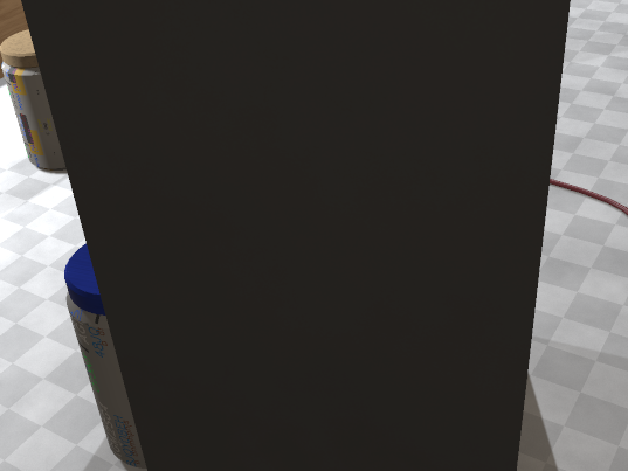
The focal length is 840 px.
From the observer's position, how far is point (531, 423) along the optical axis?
1.790 ft

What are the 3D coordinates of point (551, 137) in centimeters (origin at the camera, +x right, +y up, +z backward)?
(6.4, 2.6, -22.8)

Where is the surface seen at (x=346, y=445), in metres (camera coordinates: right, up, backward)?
(0.012, -0.080, -0.321)

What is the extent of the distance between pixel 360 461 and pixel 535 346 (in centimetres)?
31.1

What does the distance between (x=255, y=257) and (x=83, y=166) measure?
6.4 centimetres

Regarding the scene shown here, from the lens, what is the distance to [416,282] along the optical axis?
26.8cm

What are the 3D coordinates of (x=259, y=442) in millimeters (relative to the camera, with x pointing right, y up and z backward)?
(-22, -82, -333)

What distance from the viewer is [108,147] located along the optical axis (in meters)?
0.266

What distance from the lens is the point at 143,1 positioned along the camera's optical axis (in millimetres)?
233

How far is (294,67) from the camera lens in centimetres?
23.4

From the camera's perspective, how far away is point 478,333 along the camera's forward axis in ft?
0.898

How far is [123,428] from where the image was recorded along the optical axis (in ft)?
1.659

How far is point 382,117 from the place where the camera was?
0.237 metres

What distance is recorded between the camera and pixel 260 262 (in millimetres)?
278
